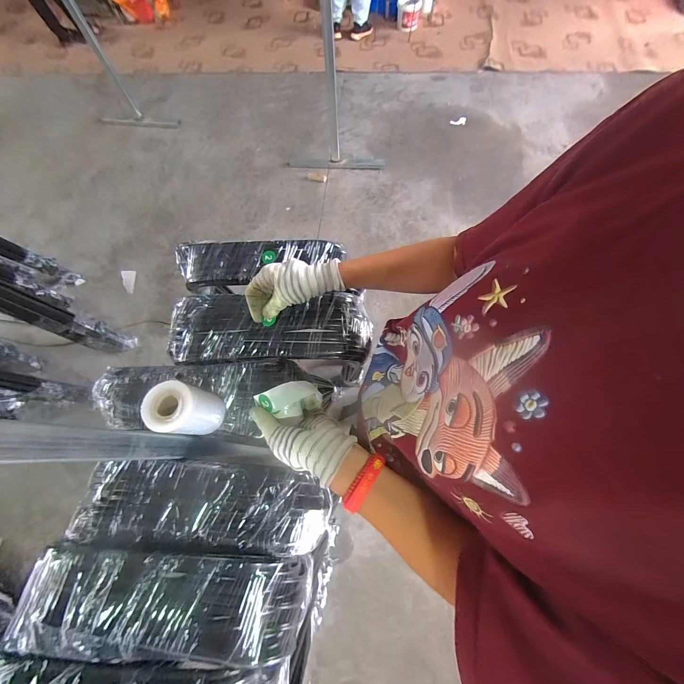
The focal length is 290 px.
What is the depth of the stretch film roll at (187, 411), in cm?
38.9
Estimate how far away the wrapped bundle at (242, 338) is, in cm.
50.0
